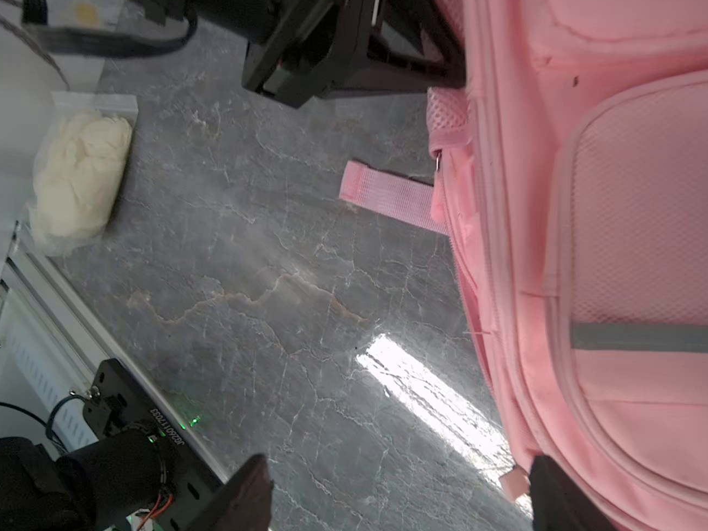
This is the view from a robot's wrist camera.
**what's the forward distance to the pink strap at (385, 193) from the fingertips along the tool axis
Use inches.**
7.3 inches

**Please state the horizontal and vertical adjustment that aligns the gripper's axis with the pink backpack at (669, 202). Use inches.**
right 4.0 inches, then up 1.9 inches

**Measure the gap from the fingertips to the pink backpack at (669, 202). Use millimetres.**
133 millimetres

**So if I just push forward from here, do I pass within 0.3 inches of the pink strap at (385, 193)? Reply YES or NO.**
NO

